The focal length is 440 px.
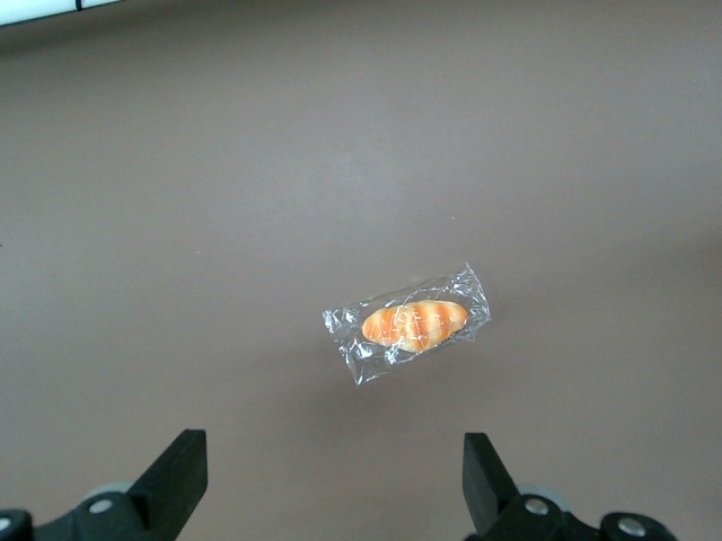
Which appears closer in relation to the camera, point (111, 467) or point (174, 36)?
point (174, 36)

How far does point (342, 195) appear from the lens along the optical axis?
56.5cm

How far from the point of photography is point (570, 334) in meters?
0.58

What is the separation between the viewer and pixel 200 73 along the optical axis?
21.82 inches

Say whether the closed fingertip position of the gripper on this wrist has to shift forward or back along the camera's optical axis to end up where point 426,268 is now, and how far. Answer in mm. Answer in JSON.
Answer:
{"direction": "forward", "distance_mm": 408}

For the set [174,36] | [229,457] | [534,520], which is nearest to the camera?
[534,520]

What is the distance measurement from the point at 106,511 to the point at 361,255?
0.48m

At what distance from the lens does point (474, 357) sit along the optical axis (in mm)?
582

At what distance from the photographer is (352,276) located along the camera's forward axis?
0.57 metres

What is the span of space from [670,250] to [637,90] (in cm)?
20.9

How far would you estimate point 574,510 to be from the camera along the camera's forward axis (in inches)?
23.40

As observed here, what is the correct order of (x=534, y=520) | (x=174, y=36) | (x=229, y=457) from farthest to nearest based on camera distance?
(x=229, y=457)
(x=174, y=36)
(x=534, y=520)

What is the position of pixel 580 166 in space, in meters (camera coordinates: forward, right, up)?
(0.557, 0.277, 0.141)

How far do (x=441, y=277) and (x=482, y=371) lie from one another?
0.451 feet

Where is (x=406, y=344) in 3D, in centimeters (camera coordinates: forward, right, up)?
(56.2, 5.4, -8.7)

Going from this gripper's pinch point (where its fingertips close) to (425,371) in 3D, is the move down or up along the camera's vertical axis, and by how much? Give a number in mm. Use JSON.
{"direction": "down", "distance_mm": 74}

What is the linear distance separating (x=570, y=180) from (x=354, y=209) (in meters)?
0.28

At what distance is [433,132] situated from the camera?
0.56 m

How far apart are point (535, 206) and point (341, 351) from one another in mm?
316

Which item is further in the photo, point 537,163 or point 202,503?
point 202,503

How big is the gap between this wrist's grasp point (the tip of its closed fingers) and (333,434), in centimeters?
46.2

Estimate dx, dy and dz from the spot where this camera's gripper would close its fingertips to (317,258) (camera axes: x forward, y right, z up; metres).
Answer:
(0.409, -0.049, 0.076)

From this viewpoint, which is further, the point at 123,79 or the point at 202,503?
the point at 202,503

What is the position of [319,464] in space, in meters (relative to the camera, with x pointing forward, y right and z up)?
(0.599, -0.061, -0.259)

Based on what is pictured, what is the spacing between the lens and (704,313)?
0.57 metres

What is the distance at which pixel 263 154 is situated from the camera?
562 millimetres

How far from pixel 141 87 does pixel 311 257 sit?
307 millimetres
